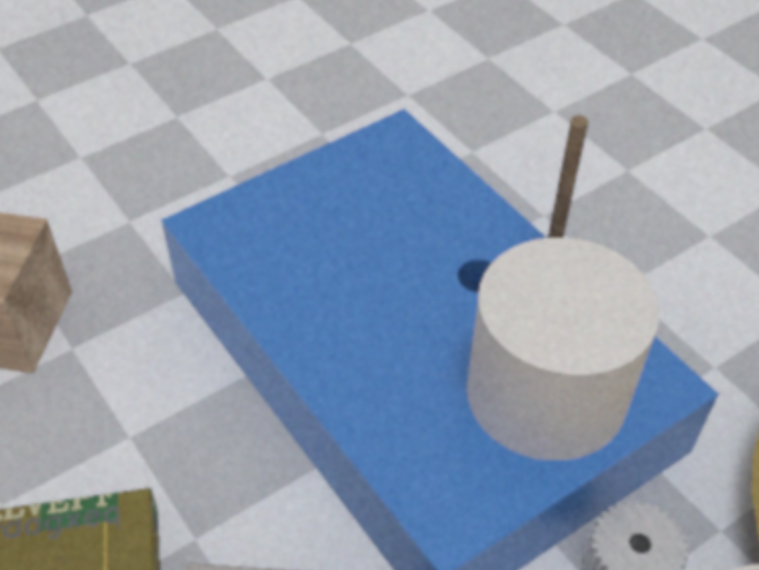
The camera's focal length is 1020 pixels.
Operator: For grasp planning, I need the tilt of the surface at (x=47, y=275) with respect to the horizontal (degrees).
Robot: 90 degrees
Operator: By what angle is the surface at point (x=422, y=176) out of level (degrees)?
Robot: 0 degrees
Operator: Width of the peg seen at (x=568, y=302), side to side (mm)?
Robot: 54 mm
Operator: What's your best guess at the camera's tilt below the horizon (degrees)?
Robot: 49 degrees
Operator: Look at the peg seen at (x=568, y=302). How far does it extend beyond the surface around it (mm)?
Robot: 47 mm
